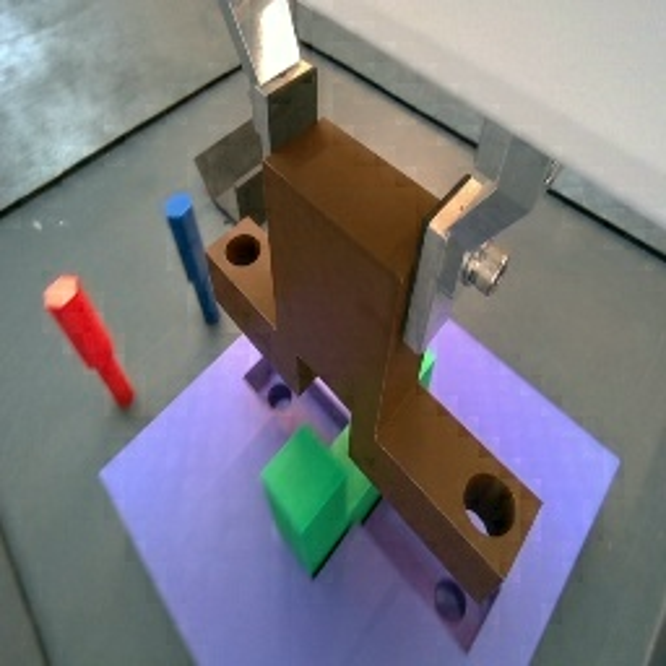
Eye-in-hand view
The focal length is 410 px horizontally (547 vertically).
Prompt: Identify the one closer to the camera: the surface at [318, 196] or the surface at [27, 227].
Response: The surface at [318, 196].

Prompt: Determine whether the surface at [404, 105] is located at a distance greater than 870 millimetres from the camera. Reply YES or NO.
Response: NO.

Prompt: Distance from camera to the surface at [511, 313]: does it exceed 580 millimetres? Reply YES or NO.
Response: NO.

Prompt: The surface at [126, 641]: more than 500 millimetres from the lens or not? Reply YES or NO.
Response: NO.

Prompt: Tell which is farther away: the surface at [568, 305] or the surface at [45, 68].
Response: The surface at [45, 68].

